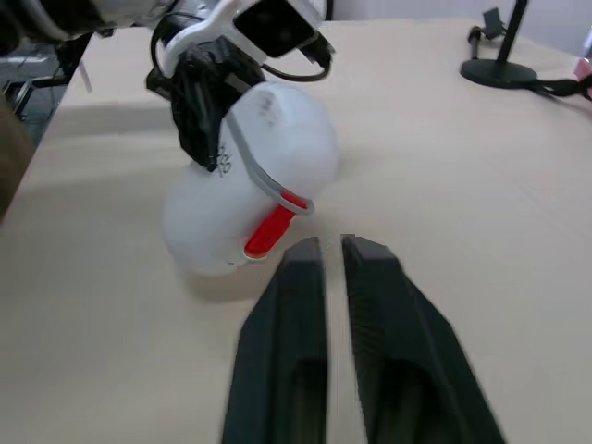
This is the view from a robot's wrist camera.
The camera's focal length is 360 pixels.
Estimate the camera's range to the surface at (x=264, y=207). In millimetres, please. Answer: 165 mm
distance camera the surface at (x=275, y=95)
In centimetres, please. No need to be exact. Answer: 16 cm
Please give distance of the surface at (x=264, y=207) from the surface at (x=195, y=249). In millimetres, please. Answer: 42 mm
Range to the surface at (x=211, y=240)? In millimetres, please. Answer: 174 mm
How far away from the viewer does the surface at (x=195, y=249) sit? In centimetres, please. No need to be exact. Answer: 18 cm
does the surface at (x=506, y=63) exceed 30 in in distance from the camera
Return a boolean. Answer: false
